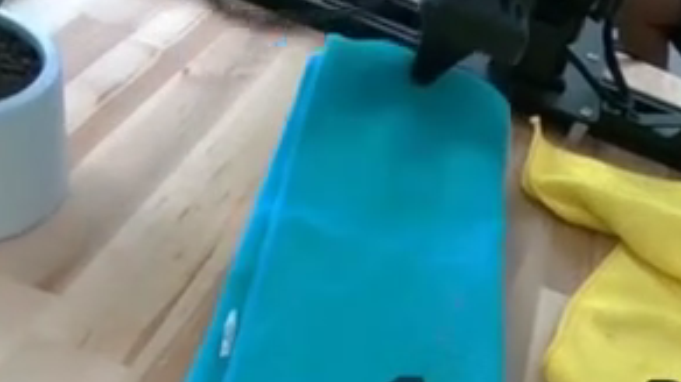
What depth does the camera see pixel 565,194 at, in centimetres? Roughly is fine. Answer: 50
What depth does the camera see pixel 19,82 at, in centimetres? Roughly is fine. Answer: 38
What depth does the camera see pixel 204,271 at, in centimetres? Roughly is fine. Answer: 40
What depth does the camera see pixel 71,241 at, in centimetres? Roughly is fine. Answer: 40
What depth does the camera see pixel 159,229 at, in centimetres? Roughly is fine. Answer: 42
